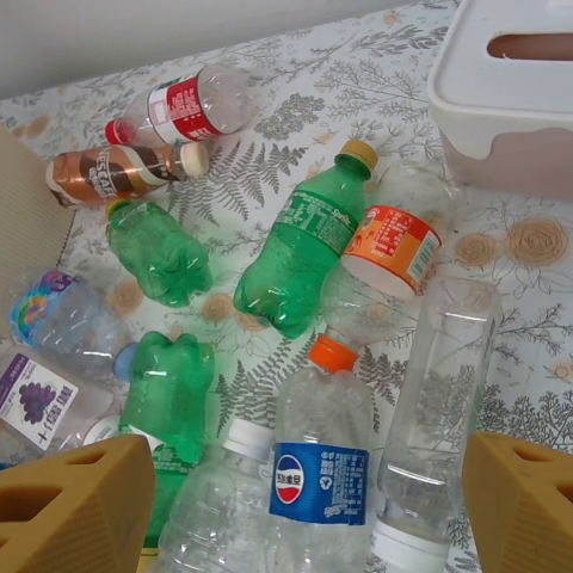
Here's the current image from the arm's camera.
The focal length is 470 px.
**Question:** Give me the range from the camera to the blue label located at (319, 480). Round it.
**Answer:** 26 centimetres, roughly.

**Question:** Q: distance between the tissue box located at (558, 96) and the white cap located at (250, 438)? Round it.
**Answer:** Roughly 28 centimetres in a straight line.

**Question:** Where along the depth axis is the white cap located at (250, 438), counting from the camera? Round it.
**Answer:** The white cap located at (250, 438) sits about 30 centimetres away.

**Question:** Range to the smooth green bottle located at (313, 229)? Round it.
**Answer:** Roughly 33 centimetres from the viewpoint.

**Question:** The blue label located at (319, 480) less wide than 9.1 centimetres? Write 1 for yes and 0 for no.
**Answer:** 1

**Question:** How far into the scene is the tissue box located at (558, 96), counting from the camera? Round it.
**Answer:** Around 27 centimetres.

